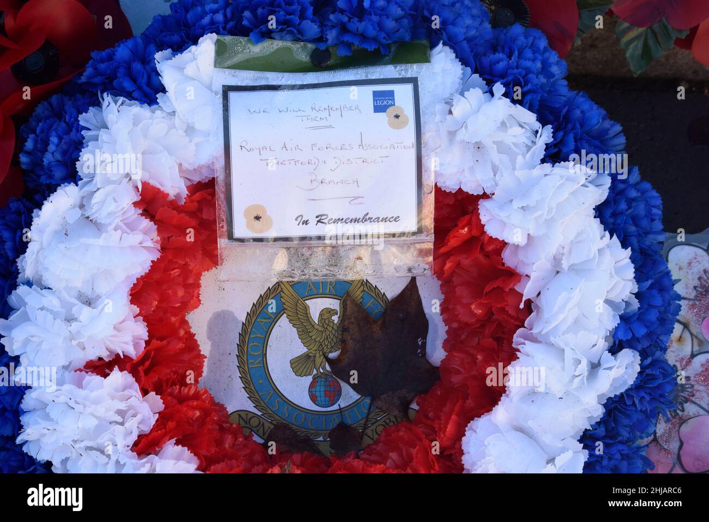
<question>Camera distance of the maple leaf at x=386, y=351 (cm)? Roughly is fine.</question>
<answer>Approximately 56 cm.</answer>
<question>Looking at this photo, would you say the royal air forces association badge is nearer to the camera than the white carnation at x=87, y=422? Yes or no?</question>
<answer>no</answer>
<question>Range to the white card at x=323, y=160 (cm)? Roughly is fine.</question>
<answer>Maybe 52 cm.</answer>
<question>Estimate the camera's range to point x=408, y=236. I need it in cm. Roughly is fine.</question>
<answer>Roughly 53 cm from the viewpoint.</answer>
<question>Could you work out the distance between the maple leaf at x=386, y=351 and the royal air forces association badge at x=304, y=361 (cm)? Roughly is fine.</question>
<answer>Straight line: 5 cm.</answer>
